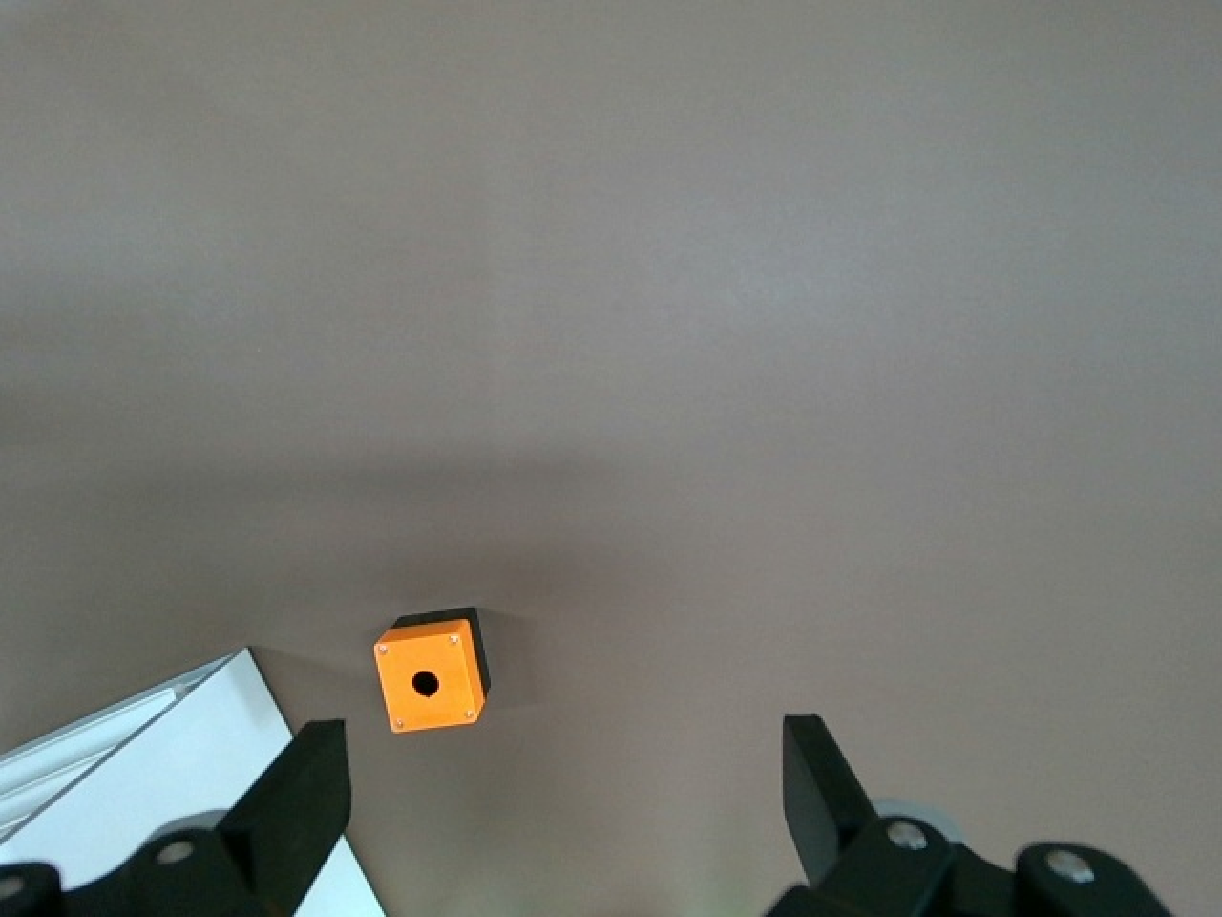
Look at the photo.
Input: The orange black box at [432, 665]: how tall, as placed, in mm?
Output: 60 mm
